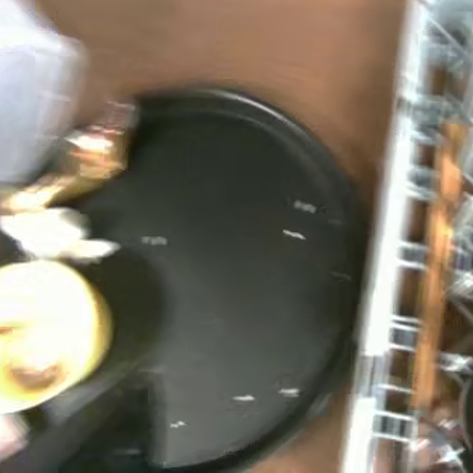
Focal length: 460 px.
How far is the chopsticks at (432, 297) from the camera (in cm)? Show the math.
Physical span ≈ 24.3 cm
Edges: (419, 411), (454, 123)
Span in the image = √((454 − 419)² + (411 − 123)²) = 290 px
Distance = focal length × physical span / span in the image = 460 × 24.3 / 290 = 38.5 cm
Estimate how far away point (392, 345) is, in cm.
36.4
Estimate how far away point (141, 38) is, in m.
0.511
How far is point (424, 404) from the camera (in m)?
0.355
